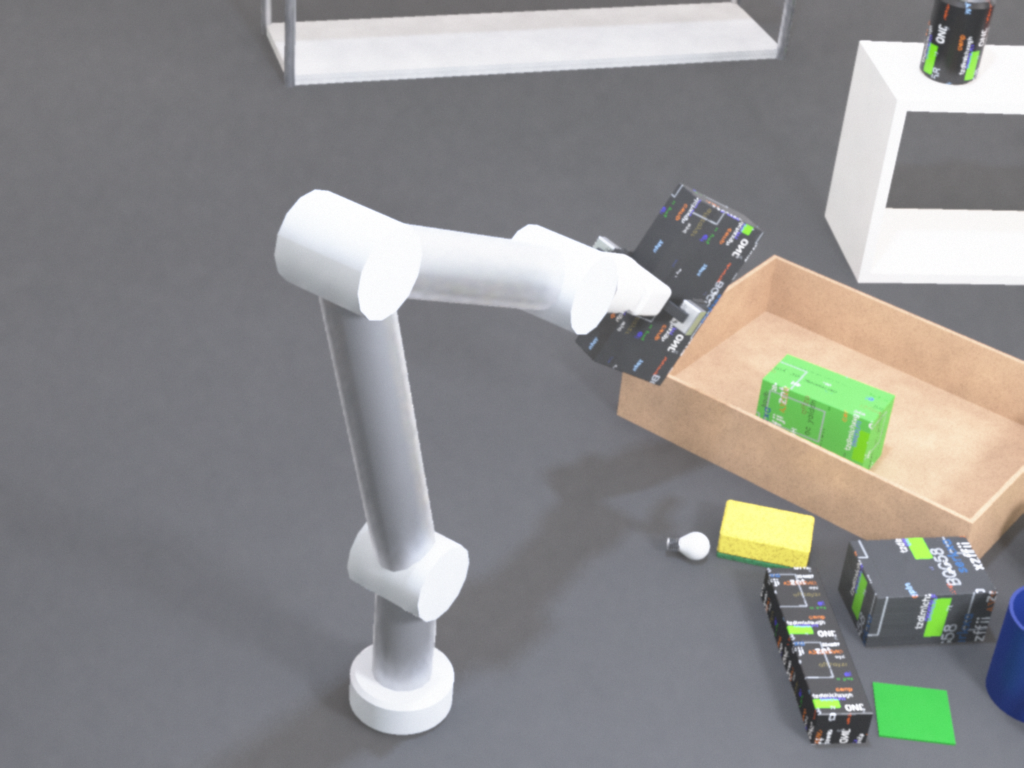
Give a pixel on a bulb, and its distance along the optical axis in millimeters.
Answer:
(690, 545), 1675 millimeters

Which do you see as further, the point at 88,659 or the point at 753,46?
the point at 753,46

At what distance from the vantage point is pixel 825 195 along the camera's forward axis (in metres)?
2.340

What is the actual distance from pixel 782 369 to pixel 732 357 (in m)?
0.160

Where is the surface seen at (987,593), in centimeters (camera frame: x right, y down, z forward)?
(42.8, 18.9, 159.0)

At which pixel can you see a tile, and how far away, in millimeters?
[913, 713], 1536 millimeters

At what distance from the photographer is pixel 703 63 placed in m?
2.669

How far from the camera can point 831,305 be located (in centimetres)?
201.4

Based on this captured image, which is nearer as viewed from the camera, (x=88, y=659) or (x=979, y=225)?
(x=88, y=659)

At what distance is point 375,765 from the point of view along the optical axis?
4.725 ft

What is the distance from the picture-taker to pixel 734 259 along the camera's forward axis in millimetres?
1636

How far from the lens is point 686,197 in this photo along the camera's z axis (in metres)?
1.588

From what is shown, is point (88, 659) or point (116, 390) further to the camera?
point (116, 390)

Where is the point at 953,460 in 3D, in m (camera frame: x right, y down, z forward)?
(0.464, 0.080, 1.854)

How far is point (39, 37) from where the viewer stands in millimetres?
2562

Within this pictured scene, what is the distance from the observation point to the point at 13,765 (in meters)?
1.410

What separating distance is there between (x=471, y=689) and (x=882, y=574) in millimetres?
389

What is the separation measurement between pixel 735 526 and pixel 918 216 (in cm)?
75.9

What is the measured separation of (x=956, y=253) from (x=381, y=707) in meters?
1.094
